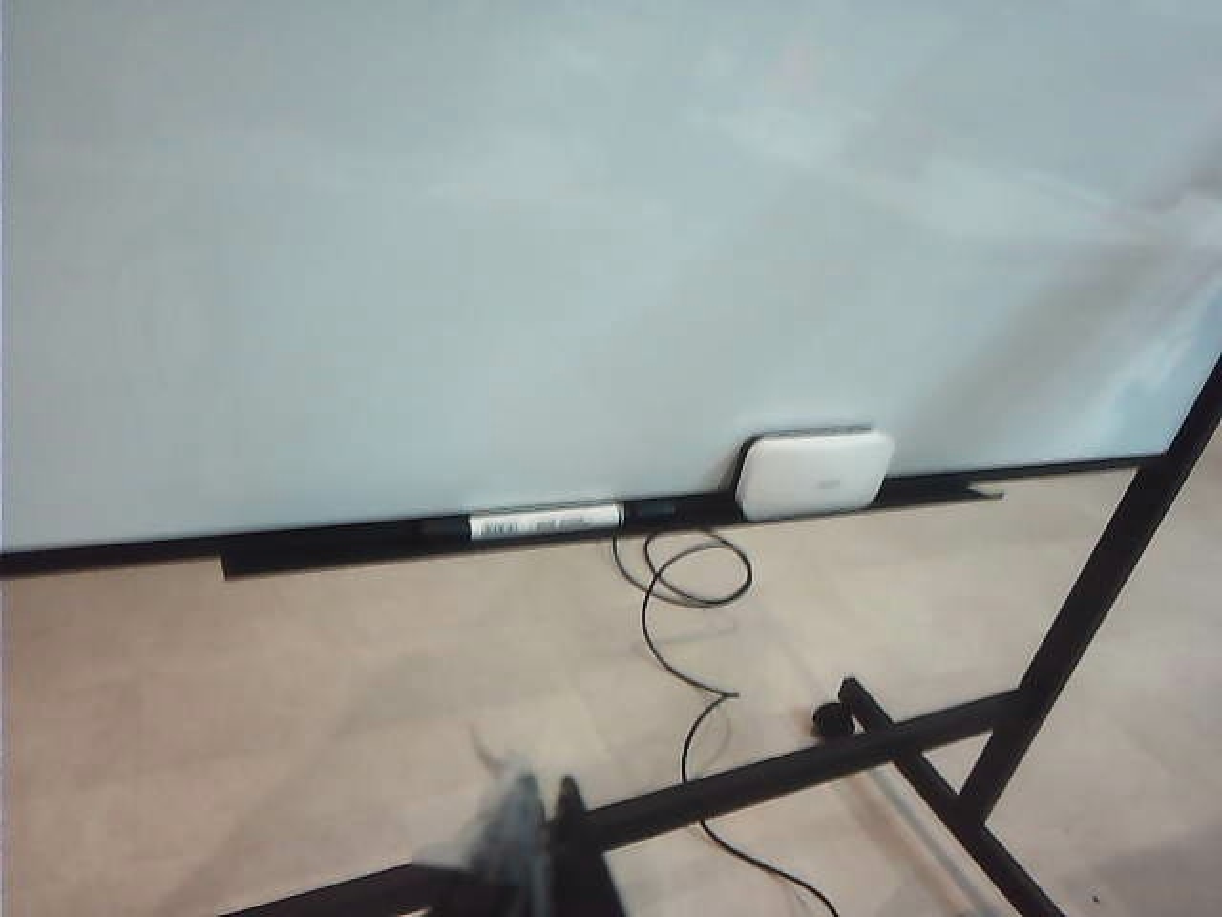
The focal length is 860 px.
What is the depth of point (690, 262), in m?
0.526
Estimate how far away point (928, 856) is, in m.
1.242
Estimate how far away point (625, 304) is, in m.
0.521
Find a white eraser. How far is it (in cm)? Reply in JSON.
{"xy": [818, 472], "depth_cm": 63.3}
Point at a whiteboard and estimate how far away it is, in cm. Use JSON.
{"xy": [478, 247], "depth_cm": 46.4}
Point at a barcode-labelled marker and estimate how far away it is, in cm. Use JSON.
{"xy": [543, 522], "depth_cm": 56.6}
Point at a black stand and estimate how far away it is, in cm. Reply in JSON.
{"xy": [1072, 633], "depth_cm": 102.6}
